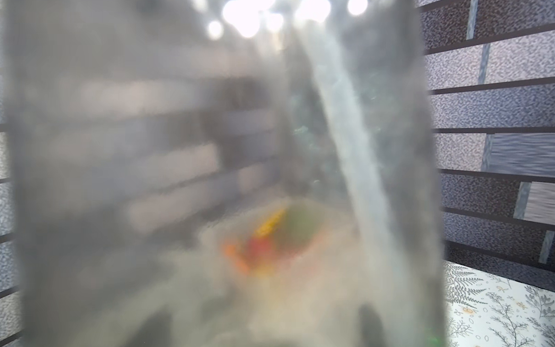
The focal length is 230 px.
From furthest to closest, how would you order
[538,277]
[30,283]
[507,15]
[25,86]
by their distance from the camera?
[538,277] → [507,15] → [25,86] → [30,283]

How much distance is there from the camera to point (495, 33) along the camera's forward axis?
1.660 ft

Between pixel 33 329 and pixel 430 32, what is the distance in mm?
931

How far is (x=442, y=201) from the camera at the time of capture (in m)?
0.622

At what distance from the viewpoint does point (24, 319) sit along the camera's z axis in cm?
30.5

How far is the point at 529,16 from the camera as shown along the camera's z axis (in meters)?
0.476

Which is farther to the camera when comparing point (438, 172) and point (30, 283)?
point (438, 172)

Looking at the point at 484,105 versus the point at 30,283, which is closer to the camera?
the point at 30,283

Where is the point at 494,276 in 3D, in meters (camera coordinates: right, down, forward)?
(0.457, 0.206, 0.516)

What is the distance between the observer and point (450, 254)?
2.070 ft

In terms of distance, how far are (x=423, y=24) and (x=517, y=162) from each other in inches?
13.52

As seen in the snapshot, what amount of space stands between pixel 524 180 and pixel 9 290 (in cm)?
103.2

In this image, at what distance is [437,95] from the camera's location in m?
0.585

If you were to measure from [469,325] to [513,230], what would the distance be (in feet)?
0.871

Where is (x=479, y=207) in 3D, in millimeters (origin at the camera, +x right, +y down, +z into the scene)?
(470, 76, 577)

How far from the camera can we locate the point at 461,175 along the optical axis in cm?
58.6

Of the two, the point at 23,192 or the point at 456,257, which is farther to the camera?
the point at 456,257

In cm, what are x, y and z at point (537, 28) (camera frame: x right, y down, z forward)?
(47.3, -24.6, 47.2)

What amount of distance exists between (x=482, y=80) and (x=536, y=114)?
0.363 ft

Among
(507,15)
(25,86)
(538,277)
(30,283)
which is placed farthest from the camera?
(538,277)

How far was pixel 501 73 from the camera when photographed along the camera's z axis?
1.678 feet

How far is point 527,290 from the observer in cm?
47.7

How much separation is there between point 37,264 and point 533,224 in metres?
0.964
